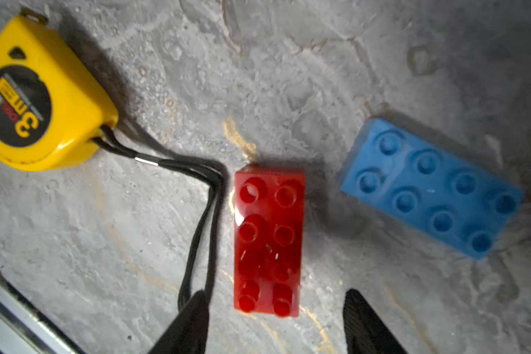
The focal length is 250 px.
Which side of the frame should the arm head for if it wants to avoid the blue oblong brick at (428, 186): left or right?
left
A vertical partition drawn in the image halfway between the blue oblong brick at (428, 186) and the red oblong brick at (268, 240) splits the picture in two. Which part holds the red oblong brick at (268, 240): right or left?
left
